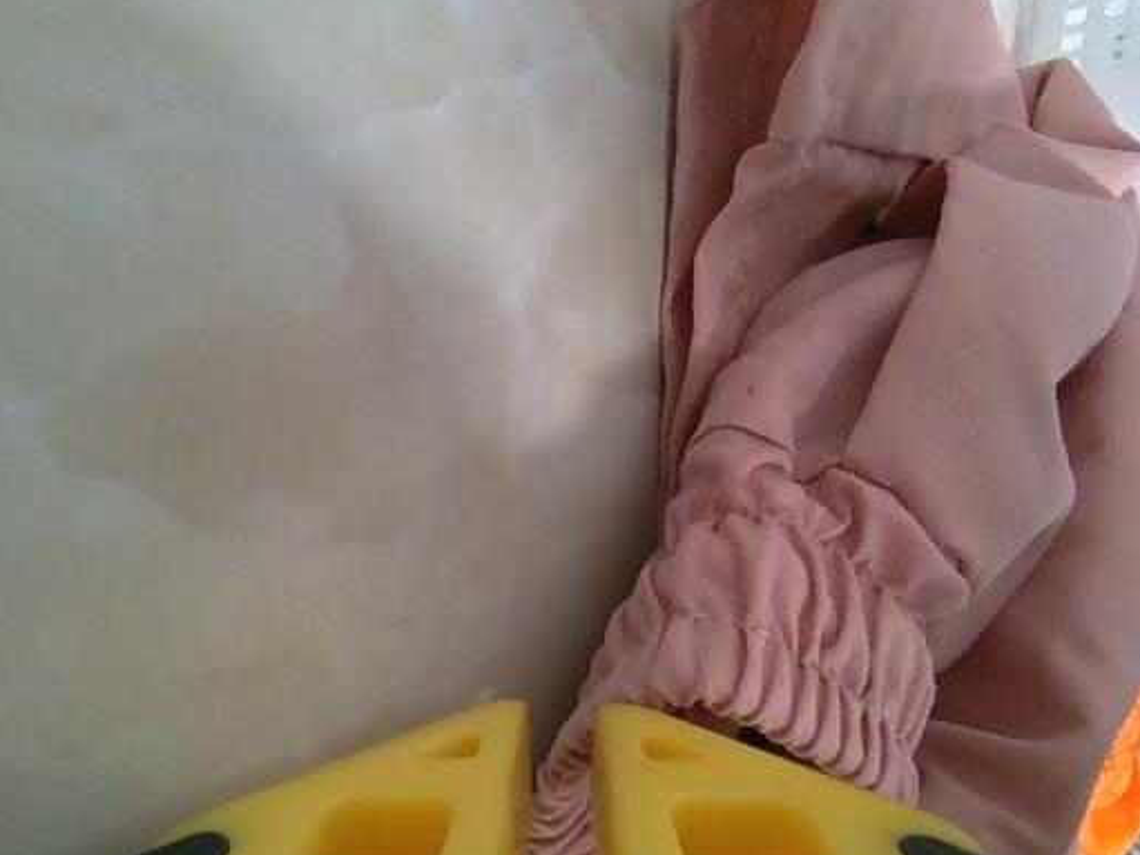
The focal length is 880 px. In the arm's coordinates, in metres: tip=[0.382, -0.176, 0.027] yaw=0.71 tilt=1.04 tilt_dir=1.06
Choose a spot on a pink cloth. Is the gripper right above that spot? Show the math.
Pink cloth: at (904, 572)
Going straight down, the gripper lands at: (467, 714)
Offset right in the image ≈ 0.037 m
Offset up in the image ≈ 0.013 m
Image right, in the arm's axes = (cos(yaw), sin(yaw)) = (cos(0.71), sin(0.71)) = (0.758, 0.652)
Image up, in the arm's axes = (-sin(yaw), cos(yaw)) = (-0.652, 0.758)
Move = offset right × image right + offset up × image up = 0.037 × (0.758, 0.652) + 0.013 × (-0.652, 0.758) = (0.020, 0.034) m
Goal = tip + move = (0.382, -0.176) + (0.020, 0.034) = (0.402, -0.142) m
Length of the move = √(0.020² + 0.034²) = 0.039 m
Lined up (within 0.02 m)? 0.039 ≥ 0.02, so no
